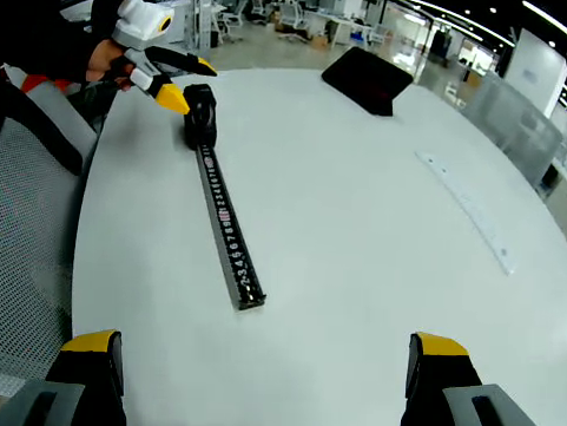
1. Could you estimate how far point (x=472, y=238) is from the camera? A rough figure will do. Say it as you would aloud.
Thirty-one centimetres.
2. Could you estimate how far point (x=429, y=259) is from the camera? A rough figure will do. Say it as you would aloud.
Twenty-eight centimetres.
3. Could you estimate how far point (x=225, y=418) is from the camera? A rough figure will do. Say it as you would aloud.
Fifteen centimetres.
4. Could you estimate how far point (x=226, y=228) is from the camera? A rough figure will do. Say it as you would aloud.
Twenty-six centimetres.
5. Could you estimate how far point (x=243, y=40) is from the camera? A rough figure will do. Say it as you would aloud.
Three hundred thirty-nine centimetres.
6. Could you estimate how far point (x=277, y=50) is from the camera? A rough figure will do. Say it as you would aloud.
Three hundred sixteen centimetres.
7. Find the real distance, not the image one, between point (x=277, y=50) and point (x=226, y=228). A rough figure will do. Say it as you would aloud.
Three hundred seventy-nine centimetres.
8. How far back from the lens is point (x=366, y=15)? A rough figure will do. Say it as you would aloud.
Three hundred ninety-nine centimetres.
